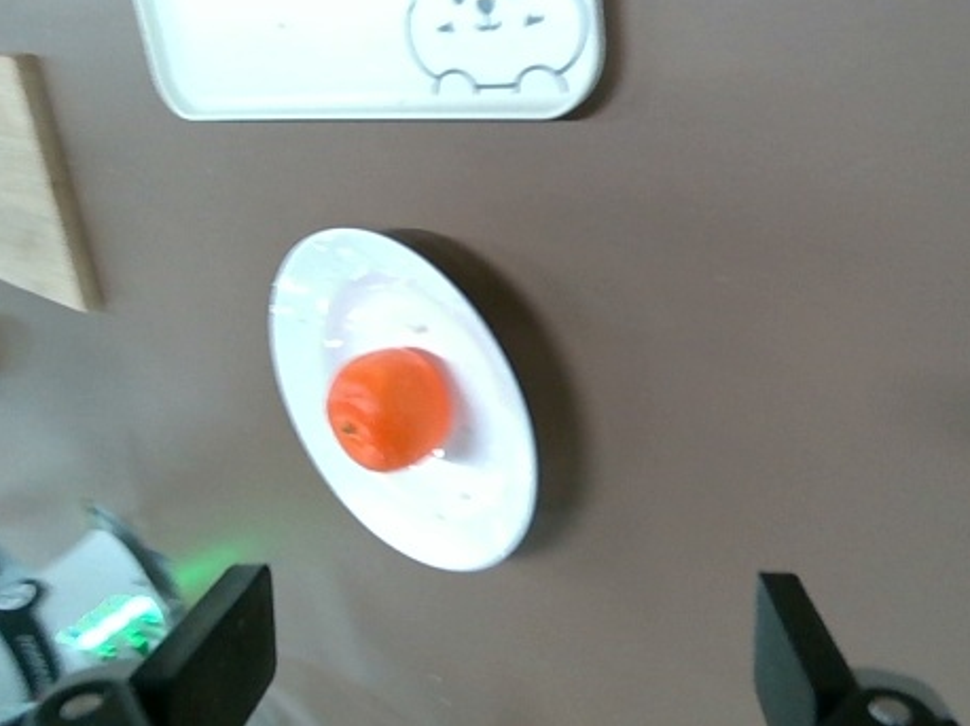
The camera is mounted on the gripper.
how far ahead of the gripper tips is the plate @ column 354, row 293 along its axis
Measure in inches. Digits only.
13.9
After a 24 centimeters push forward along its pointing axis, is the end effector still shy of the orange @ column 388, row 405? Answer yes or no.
yes
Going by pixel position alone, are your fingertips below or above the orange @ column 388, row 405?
below
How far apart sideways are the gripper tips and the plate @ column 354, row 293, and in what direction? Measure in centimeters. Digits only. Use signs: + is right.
-12.4
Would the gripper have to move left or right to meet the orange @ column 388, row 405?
left
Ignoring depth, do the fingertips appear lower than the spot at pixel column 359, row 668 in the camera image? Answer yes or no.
no
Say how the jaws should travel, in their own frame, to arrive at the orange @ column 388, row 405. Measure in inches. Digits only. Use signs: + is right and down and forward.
(-3.7, 1.6, 11.9)
